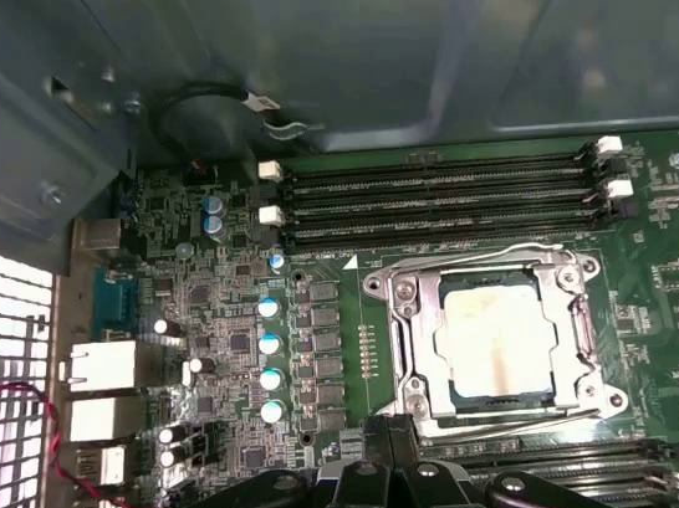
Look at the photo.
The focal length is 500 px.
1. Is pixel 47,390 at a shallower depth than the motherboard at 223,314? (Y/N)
Y.
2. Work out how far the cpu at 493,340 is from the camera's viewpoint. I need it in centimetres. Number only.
19.9
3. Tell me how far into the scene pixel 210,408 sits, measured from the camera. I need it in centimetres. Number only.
20.5
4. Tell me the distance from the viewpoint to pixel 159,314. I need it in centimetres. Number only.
21.6
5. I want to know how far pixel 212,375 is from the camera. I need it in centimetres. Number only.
20.8
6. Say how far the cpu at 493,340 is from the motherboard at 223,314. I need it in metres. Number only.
0.114
